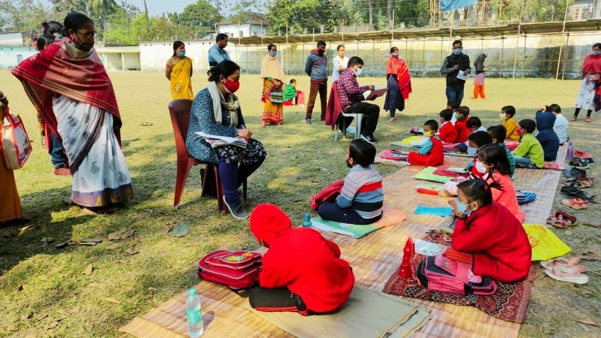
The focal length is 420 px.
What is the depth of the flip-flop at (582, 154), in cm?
681.1
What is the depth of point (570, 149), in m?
6.656
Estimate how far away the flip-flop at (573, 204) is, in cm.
466.4
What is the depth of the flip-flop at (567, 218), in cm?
422.7
